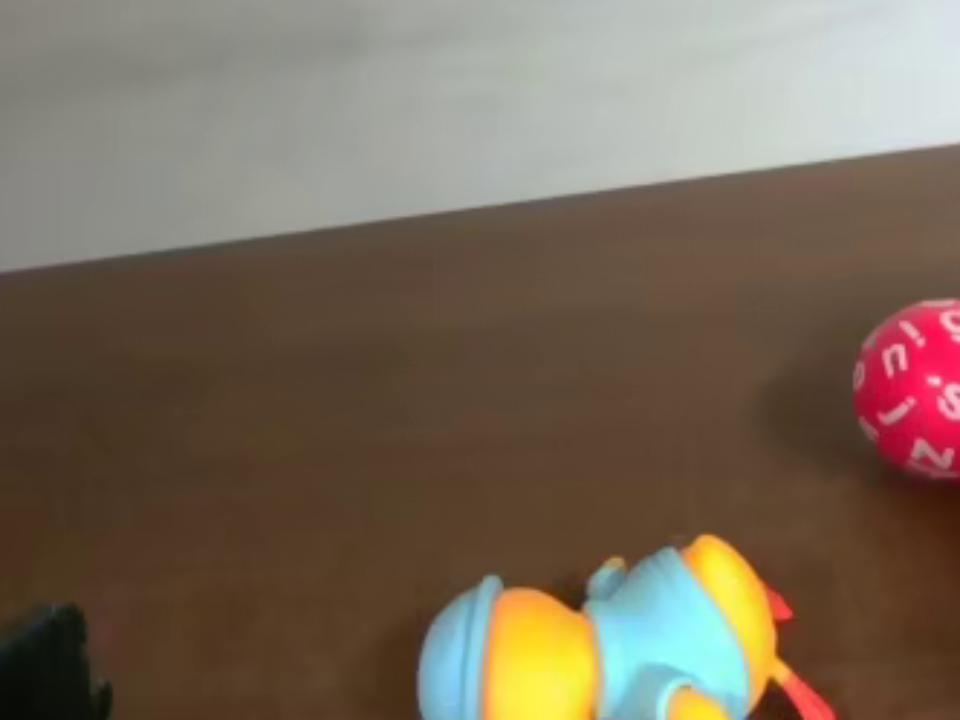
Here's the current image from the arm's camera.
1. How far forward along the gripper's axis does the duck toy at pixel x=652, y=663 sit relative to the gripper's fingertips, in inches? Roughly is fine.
Still 4 inches.
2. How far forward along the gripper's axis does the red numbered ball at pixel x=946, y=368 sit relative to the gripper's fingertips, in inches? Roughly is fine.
Still 8 inches.
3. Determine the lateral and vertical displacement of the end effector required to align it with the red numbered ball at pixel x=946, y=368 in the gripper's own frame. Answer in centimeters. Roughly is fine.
The sideways and vertical offset from the gripper's axis to the red numbered ball at pixel x=946, y=368 is 13 centimeters right and 8 centimeters down.
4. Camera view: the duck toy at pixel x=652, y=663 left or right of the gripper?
Right, that's it.
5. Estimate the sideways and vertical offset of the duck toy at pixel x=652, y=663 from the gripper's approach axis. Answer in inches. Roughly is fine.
Aligning the claw with the duck toy at pixel x=652, y=663 in the tool frame takes 1 inch right and 5 inches down.
